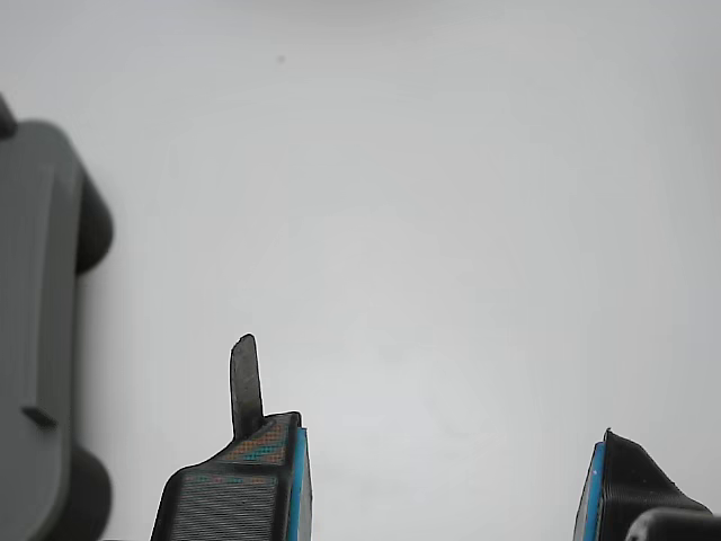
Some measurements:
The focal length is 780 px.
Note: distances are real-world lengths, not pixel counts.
From pixel (252, 80), how far is pixel (346, 271)?
0.109 metres.

Work out how far pixel (513, 387) is from the camera's viewpoint.
0.284 metres.

What's the depth of pixel (544, 130) in this frame?
0.331 metres.

Give me the range from the camera to pixel (560, 96).
0.339 metres.

Work out how far pixel (90, 290) is from pixel (544, 130).
0.207 metres.

